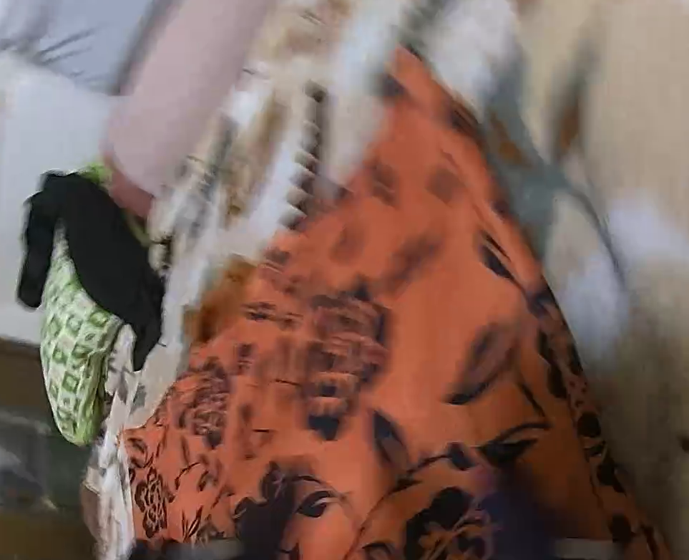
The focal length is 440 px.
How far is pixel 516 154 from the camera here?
0.594 ft

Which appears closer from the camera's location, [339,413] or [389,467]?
[389,467]

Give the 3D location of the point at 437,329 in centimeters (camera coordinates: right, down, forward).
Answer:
(3.1, 1.6, 14.6)

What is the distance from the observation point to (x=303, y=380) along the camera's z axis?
0.215 m

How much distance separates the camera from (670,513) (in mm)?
84

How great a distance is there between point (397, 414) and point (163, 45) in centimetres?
68.2

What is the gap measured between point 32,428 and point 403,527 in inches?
58.09

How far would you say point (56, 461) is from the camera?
1111mm

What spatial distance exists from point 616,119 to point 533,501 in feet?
0.446

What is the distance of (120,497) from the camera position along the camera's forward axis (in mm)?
620

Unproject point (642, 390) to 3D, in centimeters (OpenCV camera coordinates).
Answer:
(8.8, 3.0, 10.6)

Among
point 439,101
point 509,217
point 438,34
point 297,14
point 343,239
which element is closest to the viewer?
point 509,217

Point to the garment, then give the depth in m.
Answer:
(383, 403), 0.159 m

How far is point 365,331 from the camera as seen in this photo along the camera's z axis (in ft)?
0.600

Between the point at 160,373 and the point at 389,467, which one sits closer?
the point at 389,467

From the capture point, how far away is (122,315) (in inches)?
26.21

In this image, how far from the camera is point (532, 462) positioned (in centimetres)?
10.3

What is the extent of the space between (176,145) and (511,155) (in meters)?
0.607
